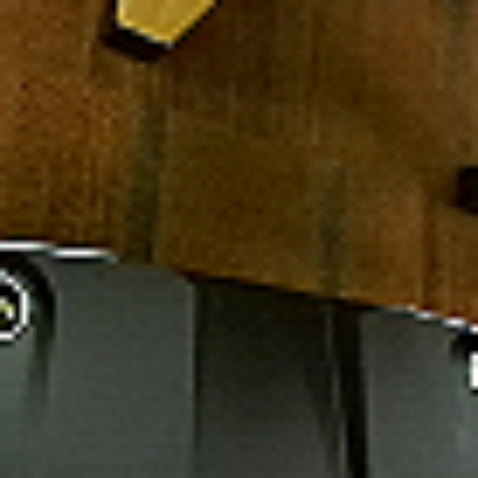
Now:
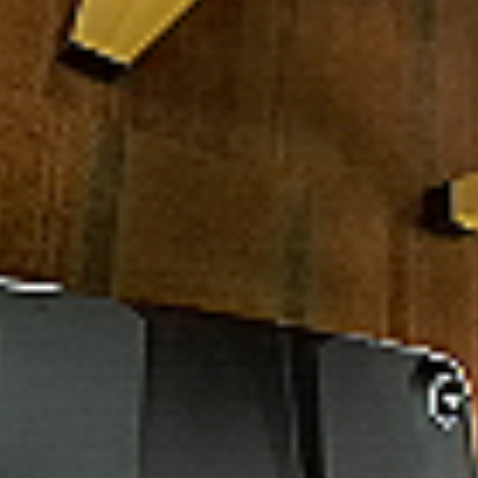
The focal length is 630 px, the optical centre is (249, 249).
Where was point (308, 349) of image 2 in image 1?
[349, 321]
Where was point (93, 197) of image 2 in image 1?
[136, 176]
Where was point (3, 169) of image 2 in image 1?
[51, 148]
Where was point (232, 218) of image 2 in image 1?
[269, 196]
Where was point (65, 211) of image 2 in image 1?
[110, 190]
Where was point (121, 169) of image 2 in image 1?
[162, 148]
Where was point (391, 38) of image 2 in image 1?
[425, 17]
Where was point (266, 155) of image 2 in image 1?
[302, 135]
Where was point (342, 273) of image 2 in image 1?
[377, 251]
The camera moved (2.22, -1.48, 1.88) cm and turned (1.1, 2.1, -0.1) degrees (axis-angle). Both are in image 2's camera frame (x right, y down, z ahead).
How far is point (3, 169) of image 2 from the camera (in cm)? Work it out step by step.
Same point in image 1: (51, 148)
Lens distortion: small
Corrected for the turn = (51, 148) rotated by (-1.1, -2.1, 0.1) degrees = (26, 159)
Shift in x = 26 − 3 = 23 px
Pixels from centre = 26 − 249 = -223 px
Depth = (focal length × move right − pixels from centre × move ahead) / shift = (630 × 2.22 − (-223) × 1.88) / 23 = (1398.6 − (-419.24)) / 23 = 1817.84 / 23 = 79.0 cm
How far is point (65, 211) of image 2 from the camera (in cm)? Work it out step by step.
Same point in image 1: (110, 190)
Lens distortion: small
Corrected for the turn = (110, 190) rotated by (-1.1, -2.1, 0.1) degrees = (86, 201)
Shift in x = 86 − 65 = 21 px
Pixels from centre = 86 − 249 = -163 px
Depth = (focal length × move right − pixels from centre × move ahead) / shift = (630 × 2.22 − (-163) × 1.88) / 21 = (1398.6 − (-306.44)) / 21 = 1705.04 / 21 = 81.2 cm
